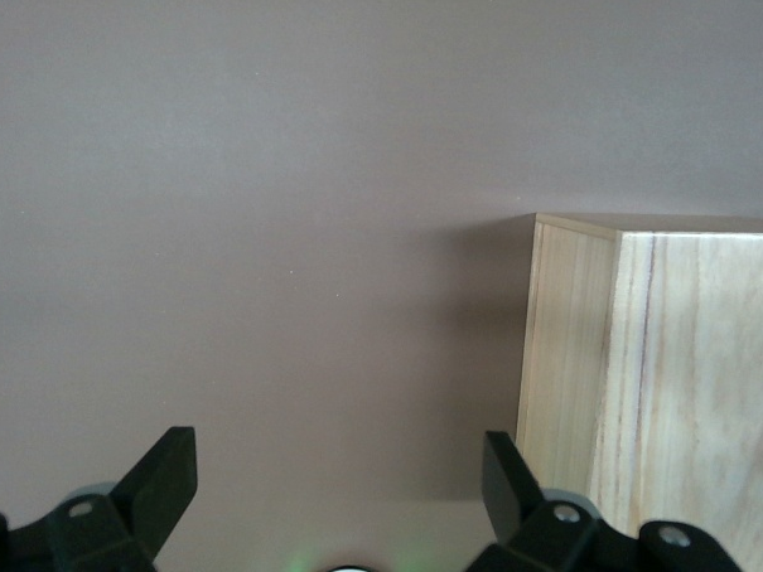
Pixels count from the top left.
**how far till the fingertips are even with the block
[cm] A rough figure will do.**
27

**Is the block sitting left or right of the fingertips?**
right

